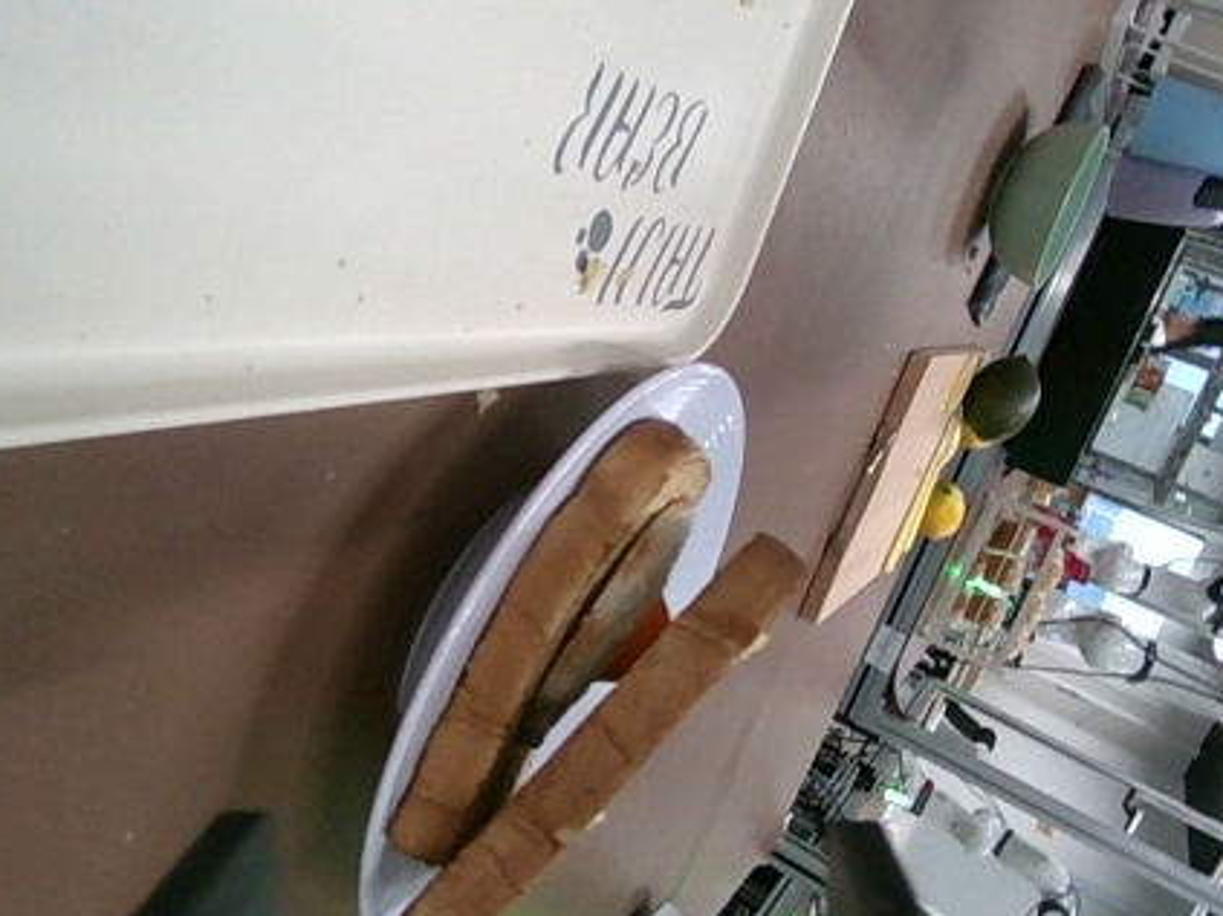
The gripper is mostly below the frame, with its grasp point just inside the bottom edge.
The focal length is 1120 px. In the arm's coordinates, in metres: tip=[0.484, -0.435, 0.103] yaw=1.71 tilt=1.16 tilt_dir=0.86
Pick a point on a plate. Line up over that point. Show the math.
Plate: at (692, 394)
Spot straight below the gripper: (64, 576)
Error right in the image ≈ 0.180 m
Error up in the image ≈ -0.089 m (as if seen from straight overhead; perspective puts the point's pixel above the landing spot)
Image right, in the arm's axes = (cos(yaw), sin(yaw)) = (cos(1.71), sin(1.71)) = (-0.139, 0.990)
Image up, in the arm's axes = (-sin(yaw), cos(yaw)) = (-0.990, -0.139)
Move = error right * image right + error up * image up = 0.180 * (-0.139, 0.990) + (-0.089) * (-0.990, -0.139) = (0.063, 0.191) m
Goal = tip + move = (0.484, -0.435) + (0.063, 0.191) = (0.547, -0.244) m
Distance to move = sqrt(0.063^2 + 0.191^2) = 0.201 m
Lined up before the move (within 0.02 m)? 0.201 >= 0.02, so no
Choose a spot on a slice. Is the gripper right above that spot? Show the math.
Slice: at (750, 590)
Spot straight below the gripper: (64, 576)
Error right in the image ≈ 0.114 m
Error up in the image ≈ -0.077 m
Image right, in the arm's axes = (cos(yaw), sin(yaw)) = (cos(1.71), sin(1.71)) = (-0.139, 0.990)
Image up, in the arm's axes = (-sin(yaw), cos(yaw)) = (-0.990, -0.139)
Move = error right * image right + error up * image up = 0.114 * (-0.139, 0.990) + (-0.077) * (-0.990, -0.139) = (0.060, 0.124) m
Goal = tip + move = (0.484, -0.435) + (0.060, 0.124) = (0.544, -0.311) m
Distance to move = sqrt(0.060^2 + 0.124^2) = 0.138 m
Lined up (within 0.02 m)? 0.138 >= 0.02, so no
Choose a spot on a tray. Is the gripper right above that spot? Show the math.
Tray: at (154, 96)
Spot straight below the gripper: (64, 576)
Error right in the image ≈ 0.050 m
Error up in the image ≈ 0.073 m
Image right, in the arm's axes = (cos(yaw), sin(yaw)) = (cos(1.71), sin(1.71)) = (-0.139, 0.990)
Image up, in the arm's axes = (-sin(yaw), cos(yaw)) = (-0.990, -0.139)
Move = error right * image right + error up * image up = 0.050 * (-0.139, 0.990) + 0.073 * (-0.990, -0.139) = (-0.079, 0.039) m
Goal = tip + move = (0.484, -0.435) + (-0.079, 0.039) = (0.405, -0.396) m
Distance to move = sqrt((-0.079)^2 + 0.039^2) = 0.088 m
Lined up (within 0.02 m)? 0.088 >= 0.02, so no
